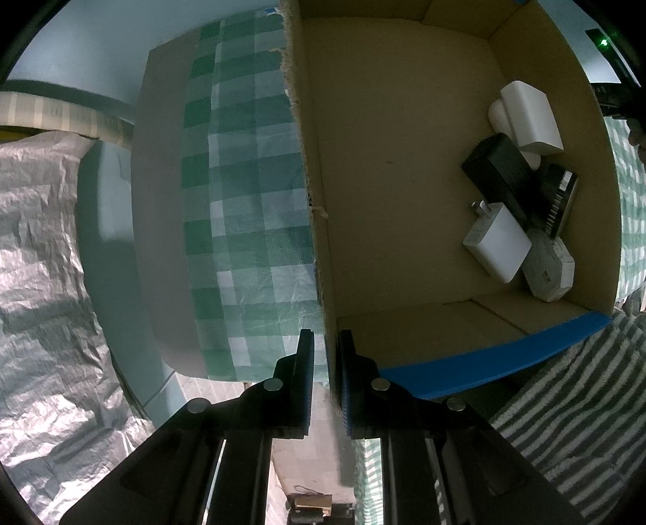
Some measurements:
**Question:** what is distance of the spot at (x=358, y=272) to the camera
Give it in centimetres. Use a full sentence.
**Answer:** In this image, the depth of the spot at (x=358, y=272) is roughly 18.7 cm.

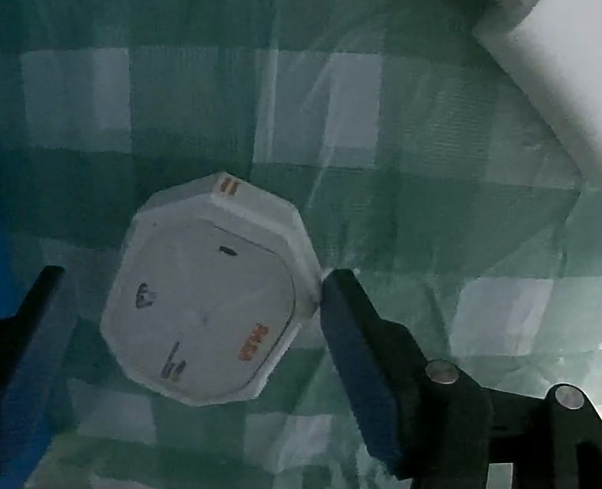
**Question:** what is distance of the spot at (x=262, y=342) to the camera
Give it in centimetres. Use a full sentence.
**Answer:** In this image, the depth of the spot at (x=262, y=342) is roughly 12.6 cm.

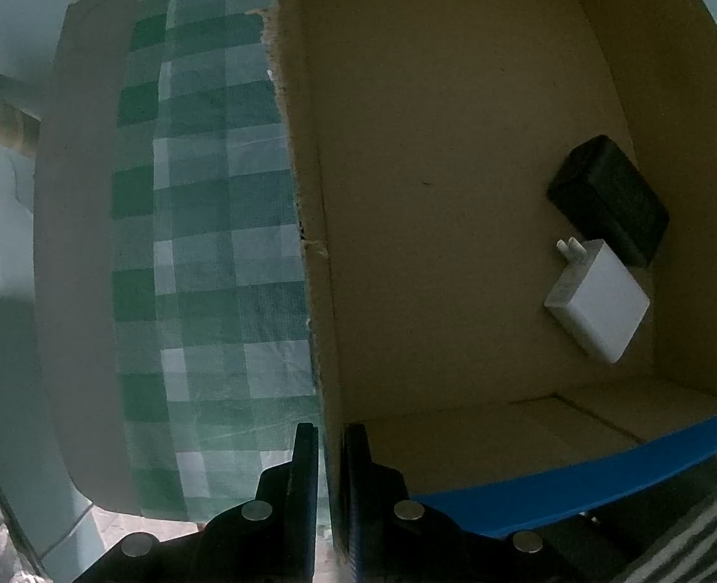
**Question:** what is distance of the spot at (x=424, y=12) to the camera
Give it in centimetres. Use a full sentence.
**Answer:** In this image, the depth of the spot at (x=424, y=12) is roughly 20.0 cm.

